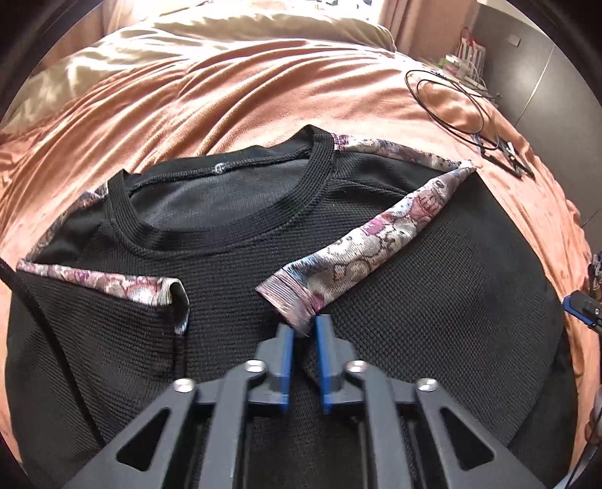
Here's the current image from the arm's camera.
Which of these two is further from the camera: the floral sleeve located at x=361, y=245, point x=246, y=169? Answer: point x=246, y=169
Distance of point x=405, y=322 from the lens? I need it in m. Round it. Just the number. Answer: 0.12
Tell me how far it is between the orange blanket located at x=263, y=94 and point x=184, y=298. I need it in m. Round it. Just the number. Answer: 0.23
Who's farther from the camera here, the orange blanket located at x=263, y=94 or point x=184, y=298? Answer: orange blanket located at x=263, y=94
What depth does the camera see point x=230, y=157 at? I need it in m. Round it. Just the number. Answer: 0.17
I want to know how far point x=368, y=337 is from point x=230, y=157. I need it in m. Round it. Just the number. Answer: 0.16
